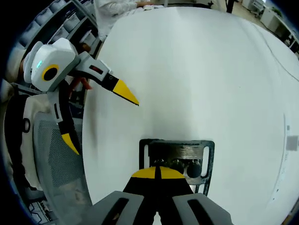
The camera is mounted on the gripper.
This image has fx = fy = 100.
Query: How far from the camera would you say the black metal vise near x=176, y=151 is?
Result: 13.3 cm
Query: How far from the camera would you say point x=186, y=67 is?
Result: 19.6 cm
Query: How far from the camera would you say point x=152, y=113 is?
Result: 19.9 cm
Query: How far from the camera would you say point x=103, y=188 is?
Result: 20.2 cm
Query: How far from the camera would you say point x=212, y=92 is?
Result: 17.3 cm
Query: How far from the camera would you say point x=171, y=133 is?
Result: 18.2 cm
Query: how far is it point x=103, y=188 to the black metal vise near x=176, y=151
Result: 22.6 cm
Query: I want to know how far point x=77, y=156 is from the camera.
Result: 25.0 cm
